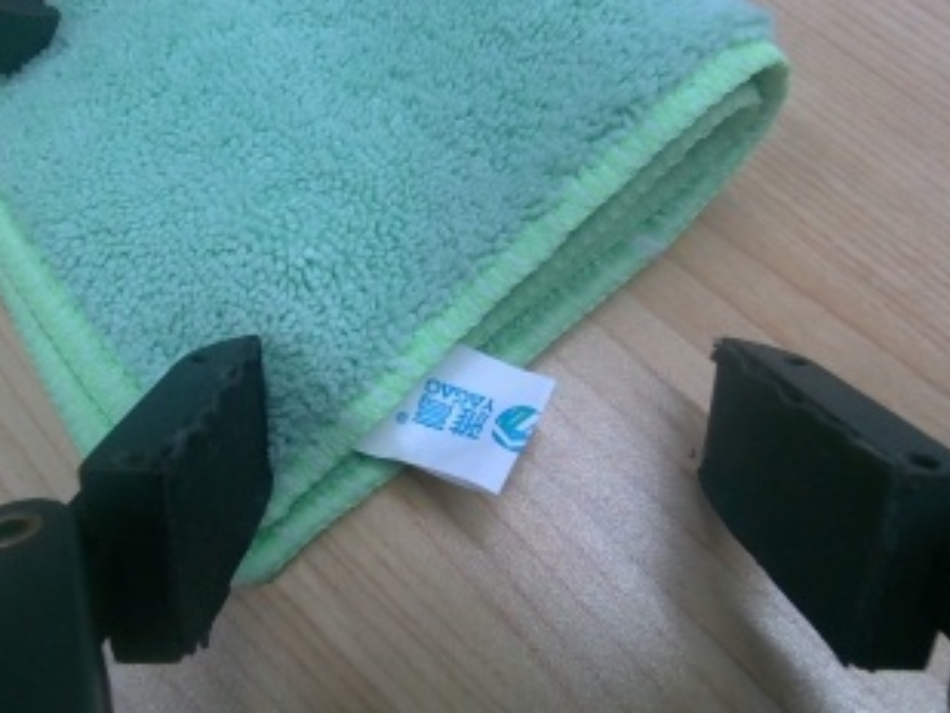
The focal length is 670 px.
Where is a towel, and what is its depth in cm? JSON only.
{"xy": [318, 176], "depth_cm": 9.9}
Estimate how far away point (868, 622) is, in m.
0.064
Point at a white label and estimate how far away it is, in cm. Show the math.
Position in the image: (465, 416)
Edge pixels: (435, 472), (479, 351)
Apparent span = √((479 − 435)² + (472 − 351)²) = 129 px
Actual span ≈ 1.7 cm
Distance = focal length × actual span / apparent span = 670 × 1.7 / 129 = 8.8 cm
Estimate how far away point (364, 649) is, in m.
0.097
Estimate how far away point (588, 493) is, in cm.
10.4
